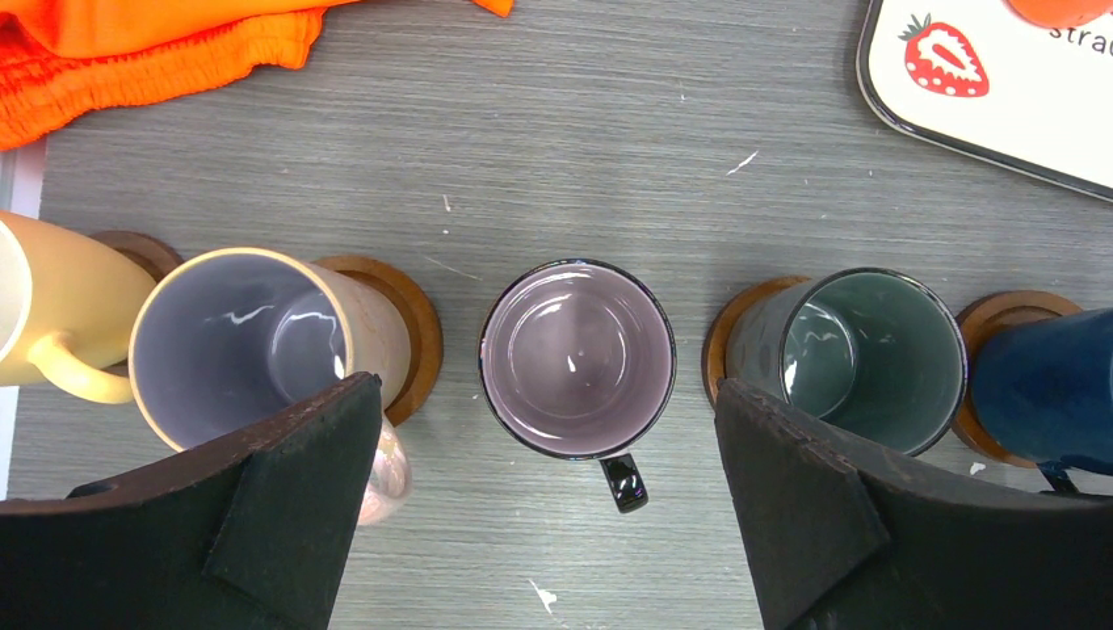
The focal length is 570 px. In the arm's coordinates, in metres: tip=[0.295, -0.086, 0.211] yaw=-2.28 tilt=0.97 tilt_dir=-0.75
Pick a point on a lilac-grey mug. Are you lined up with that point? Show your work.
Lilac-grey mug: pixel (578, 348)
Going straight down, the gripper lands at: (532, 380)
Gap right in the image ≈ 0.026 m
Gap up in the image ≈ 0.019 m
Image right, in the arm's axes = (cos(yaw), sin(yaw)) = (cos(-2.28), sin(-2.28)) = (-0.651, -0.759)
Image up, in the arm's axes = (-sin(yaw), cos(yaw)) = (0.759, -0.651)
Move = gap right * image right + gap up * image up = 0.026 * (-0.651, -0.759) + 0.019 * (0.759, -0.651) = (-0.003, -0.032) m
Goal = tip + move = (0.295, -0.086) + (-0.003, -0.032) = (0.292, -0.118) m
Distance to move = sqrt((-0.003)^2 + (-0.032)^2) = 0.032 m
Lined up (within 0.02 m)? 0.032 >= 0.02, so no
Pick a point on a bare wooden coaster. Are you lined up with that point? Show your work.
Bare wooden coaster: pixel (739, 307)
Going straight down, the gripper lands at: (532, 380)
Gap right in the image ≈ 0.125 m
Gap up in the image ≈ 0.044 m
Image right, in the arm's axes = (cos(yaw), sin(yaw)) = (cos(-2.28), sin(-2.28)) = (-0.651, -0.759)
Image up, in the arm's axes = (-sin(yaw), cos(yaw)) = (0.759, -0.651)
Move = gap right * image right + gap up * image up = 0.125 * (-0.651, -0.759) + 0.044 * (0.759, -0.651) = (-0.048, -0.124) m
Goal = tip + move = (0.295, -0.086) + (-0.048, -0.124) = (0.247, -0.210) m
Distance to move = sqrt((-0.048)^2 + (-0.124)^2) = 0.133 m
Lined up (within 0.02 m)? 0.133 >= 0.02, so no
